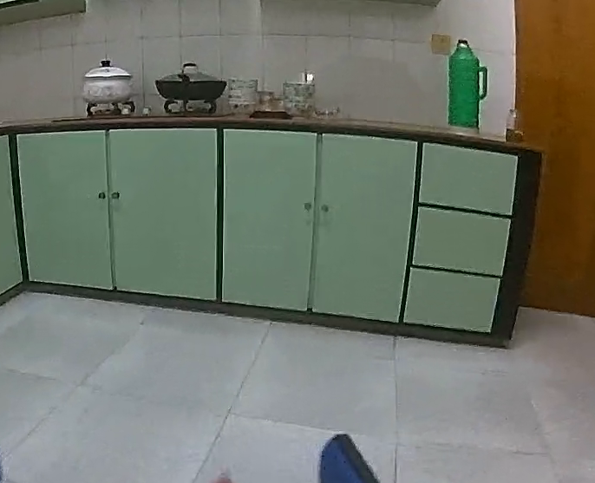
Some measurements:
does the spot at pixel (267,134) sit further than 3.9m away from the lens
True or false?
False
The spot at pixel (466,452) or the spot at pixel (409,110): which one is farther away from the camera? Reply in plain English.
The spot at pixel (409,110) lies farther out.
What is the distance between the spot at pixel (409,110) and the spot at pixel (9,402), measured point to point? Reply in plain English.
They're about 2.02m apart.
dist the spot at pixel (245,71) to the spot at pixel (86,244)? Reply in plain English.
It comes to 1.09m.
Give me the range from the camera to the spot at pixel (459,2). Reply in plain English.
About 2.20m.
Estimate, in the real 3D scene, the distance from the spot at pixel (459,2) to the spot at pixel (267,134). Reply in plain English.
I get 1.17m.
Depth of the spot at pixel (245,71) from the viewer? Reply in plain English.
That's 2.41m.
